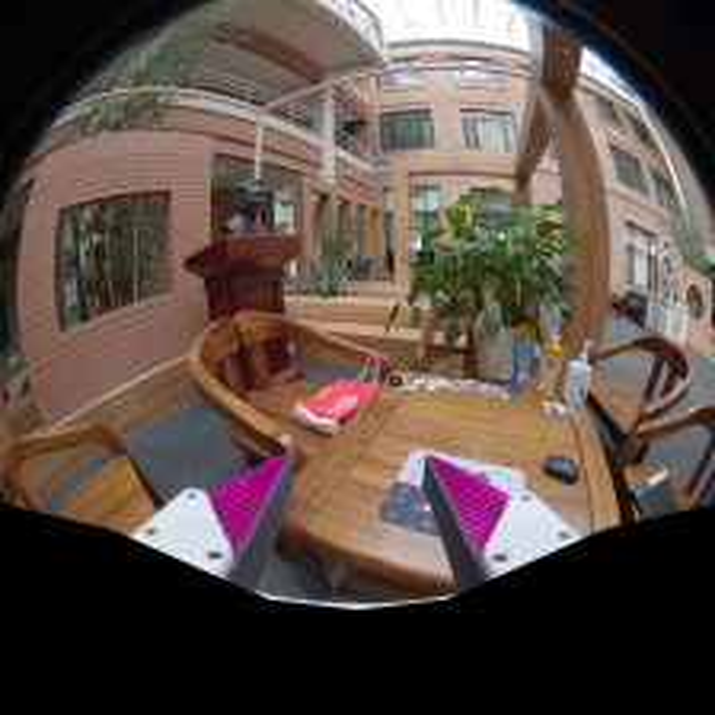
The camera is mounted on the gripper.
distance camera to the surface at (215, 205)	432.1 cm
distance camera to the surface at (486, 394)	78.9 cm
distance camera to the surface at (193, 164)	154.6 cm
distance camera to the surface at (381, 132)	647.1 cm
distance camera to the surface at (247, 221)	155.1 cm
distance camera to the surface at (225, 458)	132.0 cm
